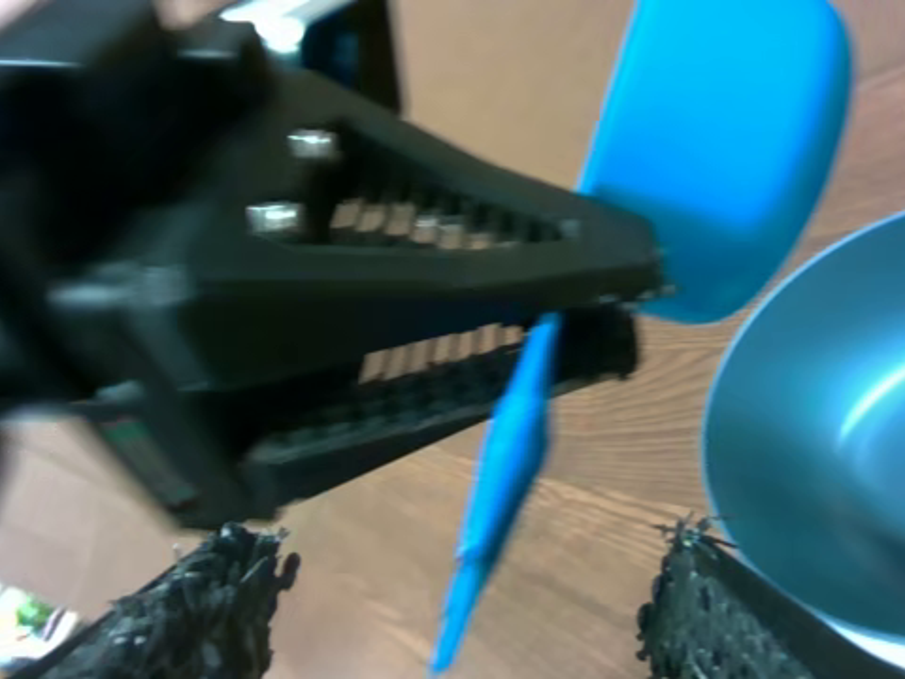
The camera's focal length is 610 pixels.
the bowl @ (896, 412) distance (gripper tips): 260 mm
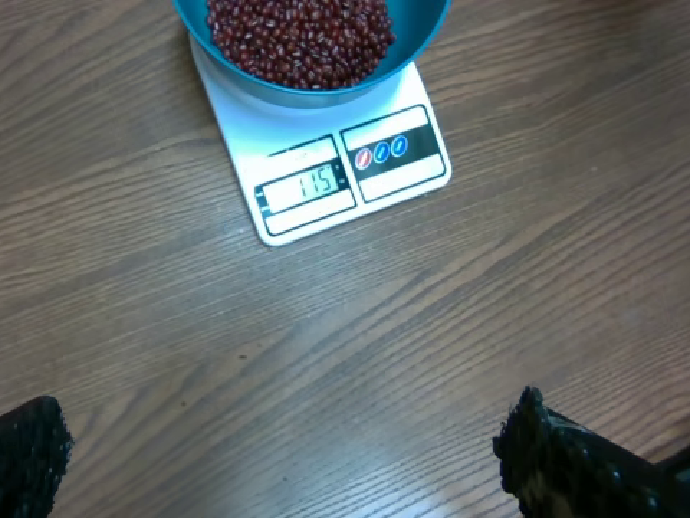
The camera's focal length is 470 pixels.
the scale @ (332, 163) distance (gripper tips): 266 mm
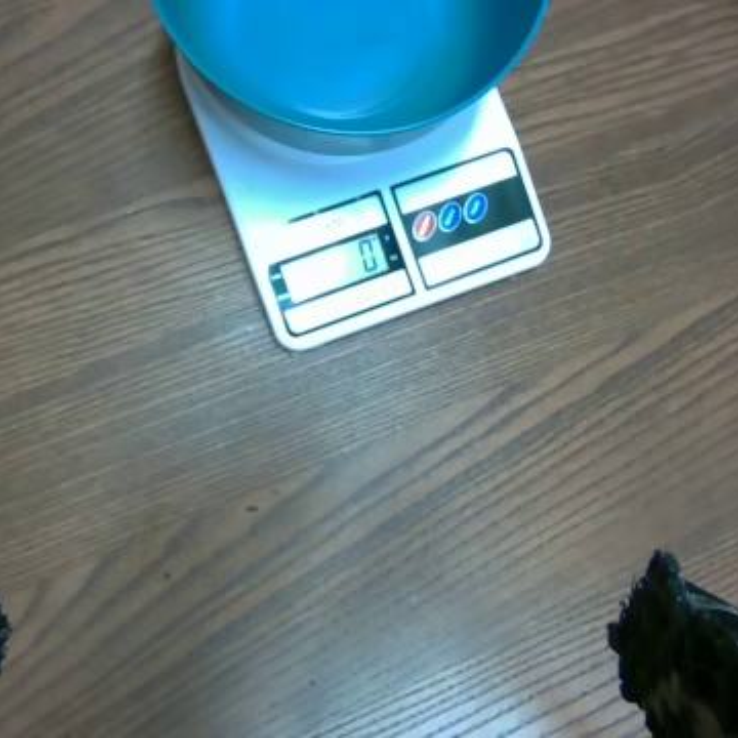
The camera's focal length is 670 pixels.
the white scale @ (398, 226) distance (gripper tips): 267 mm
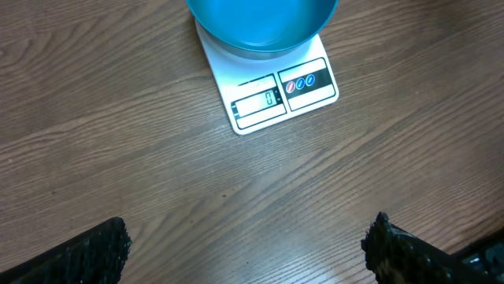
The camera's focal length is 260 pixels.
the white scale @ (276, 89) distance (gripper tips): 265 mm
